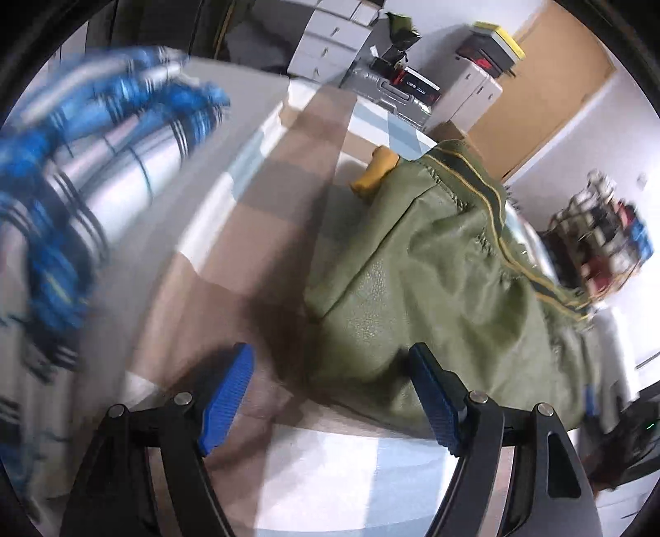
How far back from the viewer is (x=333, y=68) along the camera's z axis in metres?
1.045

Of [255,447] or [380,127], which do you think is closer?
[255,447]

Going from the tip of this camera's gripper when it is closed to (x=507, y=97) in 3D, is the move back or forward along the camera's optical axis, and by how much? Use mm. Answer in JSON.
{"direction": "forward", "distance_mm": 1057}

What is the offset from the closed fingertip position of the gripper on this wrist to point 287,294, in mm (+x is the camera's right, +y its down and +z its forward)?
(-26, -27, 11)

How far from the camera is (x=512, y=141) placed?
1485 mm

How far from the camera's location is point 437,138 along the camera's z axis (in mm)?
1177

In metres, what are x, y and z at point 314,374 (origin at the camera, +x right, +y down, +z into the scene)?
(-0.009, 0.044, 0.113)

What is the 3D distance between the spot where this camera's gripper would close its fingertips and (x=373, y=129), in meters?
0.316

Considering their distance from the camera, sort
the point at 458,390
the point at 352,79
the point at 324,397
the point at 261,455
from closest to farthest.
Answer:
1. the point at 458,390
2. the point at 261,455
3. the point at 324,397
4. the point at 352,79

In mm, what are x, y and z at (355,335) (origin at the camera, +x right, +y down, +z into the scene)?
(9, 24, 108)

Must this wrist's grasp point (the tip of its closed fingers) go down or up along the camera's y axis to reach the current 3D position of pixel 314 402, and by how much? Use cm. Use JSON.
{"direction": "down", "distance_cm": 2.8}

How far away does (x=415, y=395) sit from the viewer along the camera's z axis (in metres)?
0.108

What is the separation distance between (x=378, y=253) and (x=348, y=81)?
4.181 ft

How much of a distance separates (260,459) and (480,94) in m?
1.619

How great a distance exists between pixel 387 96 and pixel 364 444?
4.324 feet

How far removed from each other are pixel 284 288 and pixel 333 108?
28.6 centimetres

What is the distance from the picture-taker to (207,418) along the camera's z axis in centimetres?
6.2

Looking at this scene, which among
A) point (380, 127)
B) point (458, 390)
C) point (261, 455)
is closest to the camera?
point (458, 390)

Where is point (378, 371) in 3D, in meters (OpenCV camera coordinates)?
(0.020, 0.040, 0.108)

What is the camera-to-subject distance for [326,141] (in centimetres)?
23.7

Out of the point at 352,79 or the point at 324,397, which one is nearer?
the point at 324,397

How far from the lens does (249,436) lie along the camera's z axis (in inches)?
3.95

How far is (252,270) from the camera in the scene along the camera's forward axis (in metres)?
0.138

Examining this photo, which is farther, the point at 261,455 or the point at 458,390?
the point at 261,455

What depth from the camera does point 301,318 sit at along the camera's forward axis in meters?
0.139

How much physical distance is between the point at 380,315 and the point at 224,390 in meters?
0.074
